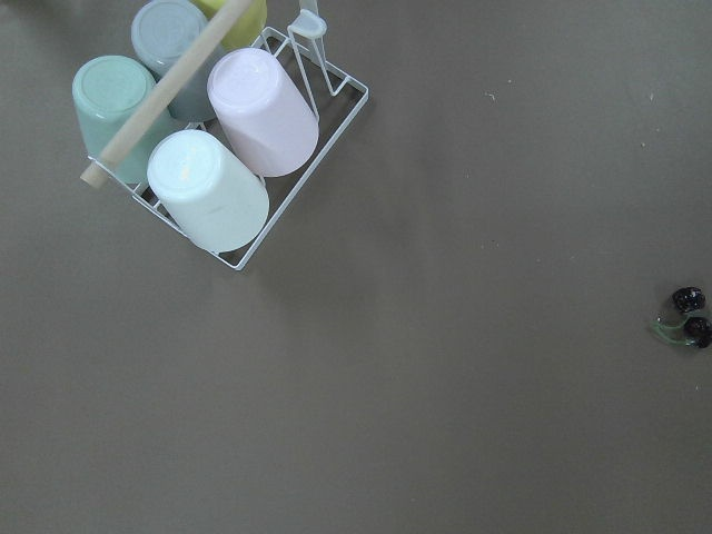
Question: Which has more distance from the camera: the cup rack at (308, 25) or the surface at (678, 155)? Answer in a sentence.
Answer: Of the surface at (678, 155) and the cup rack at (308, 25), the one sitting further away is the surface at (678, 155).

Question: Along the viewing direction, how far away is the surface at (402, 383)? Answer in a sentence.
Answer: The distance from the camera to the surface at (402, 383) is 18.9 inches.

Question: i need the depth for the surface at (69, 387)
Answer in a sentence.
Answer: The surface at (69, 387) is at a depth of 19.1 inches.

